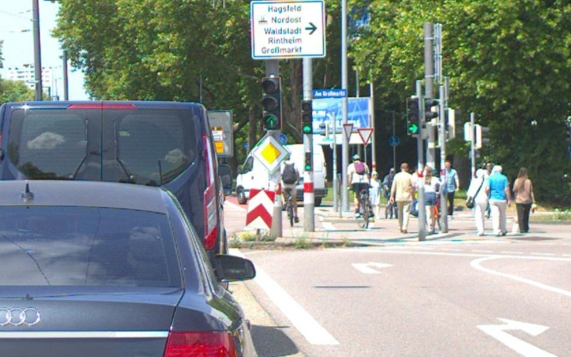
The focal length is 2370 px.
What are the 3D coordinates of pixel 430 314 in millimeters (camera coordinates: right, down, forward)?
(1472, 1376, 24136)

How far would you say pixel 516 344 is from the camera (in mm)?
20182

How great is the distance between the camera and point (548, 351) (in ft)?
63.7

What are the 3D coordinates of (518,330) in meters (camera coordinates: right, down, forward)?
(2.15, 1.39, 21.95)

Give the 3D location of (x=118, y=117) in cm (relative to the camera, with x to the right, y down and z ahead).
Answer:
(-125, -45, 1773)

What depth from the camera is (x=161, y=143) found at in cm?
2028

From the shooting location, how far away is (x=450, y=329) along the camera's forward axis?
2184 cm

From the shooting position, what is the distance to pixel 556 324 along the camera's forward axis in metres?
22.9

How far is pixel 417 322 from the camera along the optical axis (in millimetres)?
22863

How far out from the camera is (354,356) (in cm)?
1881

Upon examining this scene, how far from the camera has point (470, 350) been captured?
63.7ft

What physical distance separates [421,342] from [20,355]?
12.3 meters

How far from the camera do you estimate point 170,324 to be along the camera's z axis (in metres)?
8.18
